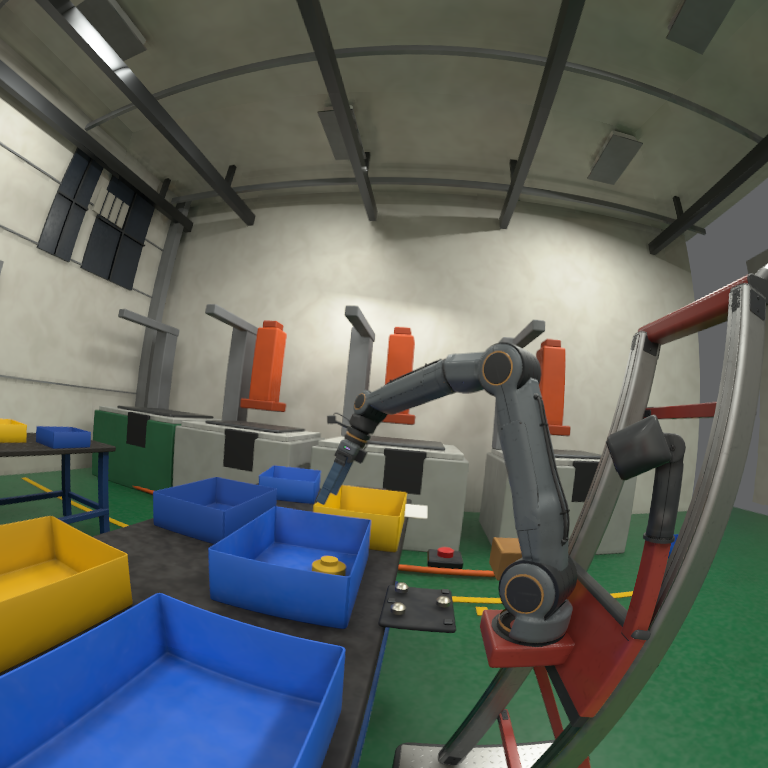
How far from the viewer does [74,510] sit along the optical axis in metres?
2.60

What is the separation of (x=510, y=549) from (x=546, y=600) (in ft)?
1.83

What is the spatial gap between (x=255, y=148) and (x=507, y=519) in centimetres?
581.3

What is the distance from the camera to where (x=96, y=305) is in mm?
4302

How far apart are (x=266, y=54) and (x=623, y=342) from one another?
6.22 metres

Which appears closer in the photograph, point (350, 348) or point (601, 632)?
point (601, 632)

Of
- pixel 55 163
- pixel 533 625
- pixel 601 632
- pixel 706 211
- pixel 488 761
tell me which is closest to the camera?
pixel 601 632

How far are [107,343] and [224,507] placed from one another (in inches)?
192.25

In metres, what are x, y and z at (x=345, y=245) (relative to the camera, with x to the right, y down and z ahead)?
(-0.613, -2.204, 5.625)

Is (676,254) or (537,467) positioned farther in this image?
(676,254)

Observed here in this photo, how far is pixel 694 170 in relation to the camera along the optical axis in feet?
10.93

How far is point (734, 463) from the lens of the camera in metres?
0.38

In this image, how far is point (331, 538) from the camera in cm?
118.5

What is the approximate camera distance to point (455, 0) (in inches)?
80.10

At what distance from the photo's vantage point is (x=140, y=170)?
4.55 metres

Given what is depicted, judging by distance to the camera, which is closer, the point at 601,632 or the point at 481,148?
the point at 601,632

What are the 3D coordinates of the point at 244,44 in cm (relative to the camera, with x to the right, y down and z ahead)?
(-148.5, -361.5, 258.6)

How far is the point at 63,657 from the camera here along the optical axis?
0.26m

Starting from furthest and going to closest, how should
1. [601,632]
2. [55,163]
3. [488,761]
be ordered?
1. [55,163]
2. [488,761]
3. [601,632]

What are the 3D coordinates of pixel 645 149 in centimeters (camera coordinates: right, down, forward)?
(346.1, -310.4, 336.8)

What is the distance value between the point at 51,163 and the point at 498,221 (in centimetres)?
667.5

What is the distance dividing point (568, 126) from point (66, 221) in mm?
6598

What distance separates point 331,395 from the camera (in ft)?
17.75
